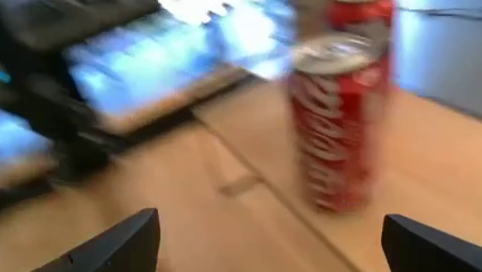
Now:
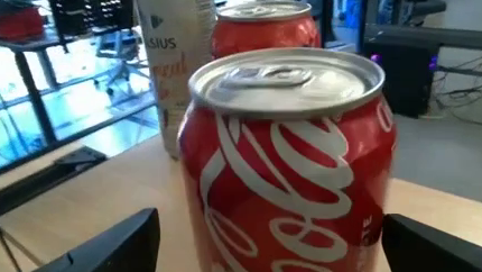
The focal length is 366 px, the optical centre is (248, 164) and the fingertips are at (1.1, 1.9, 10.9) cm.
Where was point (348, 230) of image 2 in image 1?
[342, 124]
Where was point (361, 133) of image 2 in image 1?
[347, 84]
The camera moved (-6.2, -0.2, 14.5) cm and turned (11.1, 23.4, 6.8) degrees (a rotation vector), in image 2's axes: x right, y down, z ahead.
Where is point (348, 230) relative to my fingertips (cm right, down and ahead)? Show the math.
In image 1: (342, 124)
Lens distortion: small
With the camera's turn undone = (342, 124) rotated by (-11.1, -23.4, -6.8) degrees = (189, 194)
Disparity in x = 189 − 348 = -159 px
Pixels from centre = 189 − 248 = -59 px
Depth = (focal length × move right − pixels from centre × move ahead) ÷ disparity = (366 × (-6.2) − (-59) × 14.5) ÷ (-159) = (-2269.2 − (-855.5)) ÷ (-159) = -1413.7 ÷ (-159) = 8.9 cm
Right of the camera = (x − centre x) × depth ÷ focal length = (348 − 248) × 8.9 ÷ 366 = 2.4 cm
Down from the camera = (y − centre y) × depth ÷ focal length = (230 − 164) × 8.9 ÷ 366 = 1.6 cm
Offset = (right, down, depth) − fingertips = (2.4, 1.6, 8.9) − (1.1, 1.9, 10.9) = (1.3, -0.3, -2.0) cm
Is that point where the fingertips would close? yes
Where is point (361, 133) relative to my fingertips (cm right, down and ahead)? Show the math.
In image 1: (347, 84)
Lens distortion: small
With the camera's turn undone = (347, 84) rotated by (-11.1, -23.4, -6.8) degrees = (189, 156)
Disparity in x = 189 − 361 = -172 px
Pixels from centre = 189 − 248 = -59 px
Depth = (focal length × move right − pixels from centre × move ahead) ÷ disparity = (366 × (-6.2) − (-59) × 14.5) ÷ (-172) = (-2269.2 − (-855.5)) ÷ (-172) = -1413.7 ÷ (-172) = 8.2 cm
Right of the camera = (x − centre x) × depth ÷ focal length = (361 − 248) × 8.2 ÷ 366 = 2.5 cm
Down from the camera = (y − centre y) × depth ÷ focal length = (133 − 164) × 8.2 ÷ 366 = -0.7 cm
Offset = (right, down, depth) − fingertips = (2.5, -0.7, 8.2) − (1.1, 1.9, 10.9) = (1.4, -2.6, -2.7) cm
Is that point where the fingertips would close? no
